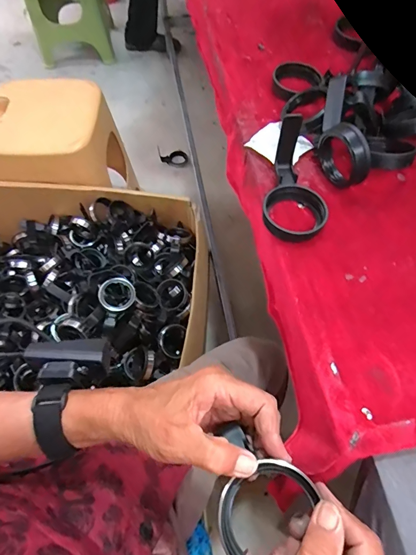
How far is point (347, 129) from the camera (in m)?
0.43
